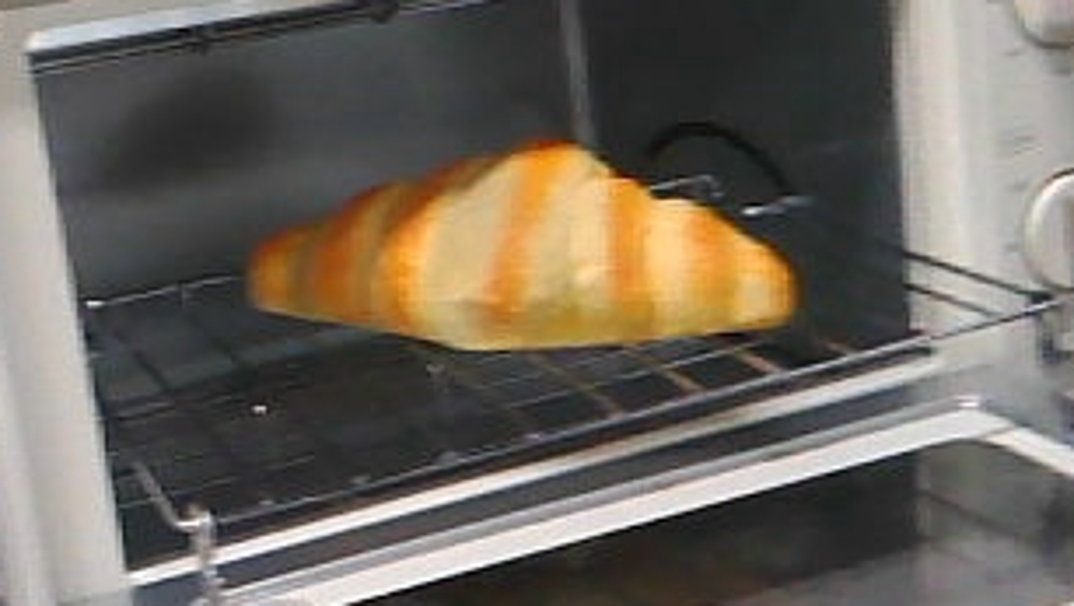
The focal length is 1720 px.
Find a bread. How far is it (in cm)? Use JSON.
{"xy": [526, 246], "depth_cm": 46.1}
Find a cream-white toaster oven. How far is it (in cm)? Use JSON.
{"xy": [781, 586], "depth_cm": 48.5}
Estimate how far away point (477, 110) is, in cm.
67.7
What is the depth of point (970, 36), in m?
0.497
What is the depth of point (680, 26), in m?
0.623
